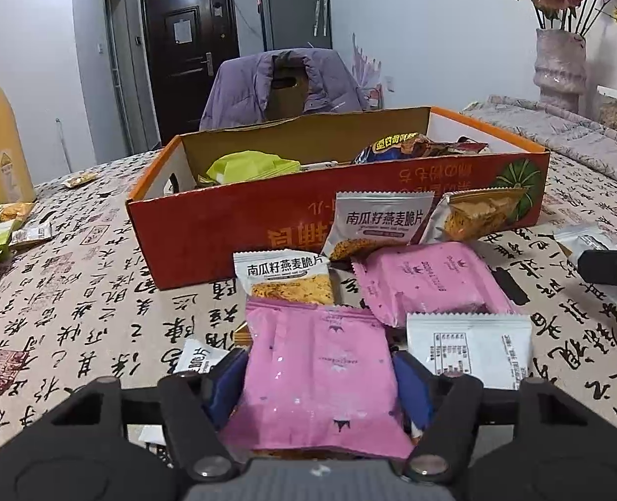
- The spot at pixel (266, 8) is it farther from camera than the spot at pixel (432, 118)? Return a boolean.
- true
- does the spot at pixel (155, 156) sit closer to the lens than the spot at pixel (121, 156) does
Return a boolean.
- true
- I want to know how far the spot at pixel (558, 119) is from the camera. No need to be exact. Answer in a sentence.
- The depth is 638 mm.
